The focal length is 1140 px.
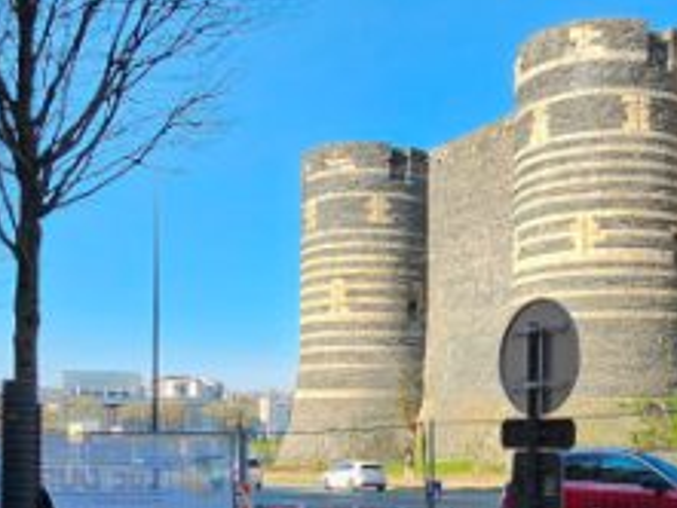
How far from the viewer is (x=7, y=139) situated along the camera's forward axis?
11650 mm

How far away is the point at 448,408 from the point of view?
149 ft

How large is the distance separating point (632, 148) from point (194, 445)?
24578 mm

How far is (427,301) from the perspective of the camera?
51.0m

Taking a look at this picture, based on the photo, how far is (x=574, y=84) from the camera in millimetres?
36682

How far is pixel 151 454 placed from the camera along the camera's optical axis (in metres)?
15.1

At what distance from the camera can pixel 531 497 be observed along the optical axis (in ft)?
23.3

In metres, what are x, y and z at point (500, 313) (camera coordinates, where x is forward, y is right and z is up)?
(44.13, 6.45, -2.35)

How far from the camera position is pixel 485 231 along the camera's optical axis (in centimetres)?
4667

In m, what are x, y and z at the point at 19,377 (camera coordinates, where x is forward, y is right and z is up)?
(11.77, -3.05, -1.24)

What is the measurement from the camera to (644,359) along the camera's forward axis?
3470 centimetres

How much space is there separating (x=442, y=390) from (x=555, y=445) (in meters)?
40.2

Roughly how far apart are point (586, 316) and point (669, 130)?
6.88 meters

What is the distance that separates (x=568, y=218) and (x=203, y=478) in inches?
935

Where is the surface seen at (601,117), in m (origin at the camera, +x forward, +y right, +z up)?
(36.35, 8.61, 4.43)

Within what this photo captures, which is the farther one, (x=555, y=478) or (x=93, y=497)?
(x=93, y=497)

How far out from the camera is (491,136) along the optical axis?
155 ft

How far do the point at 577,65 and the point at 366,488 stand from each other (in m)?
15.5

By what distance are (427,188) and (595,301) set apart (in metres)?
17.8
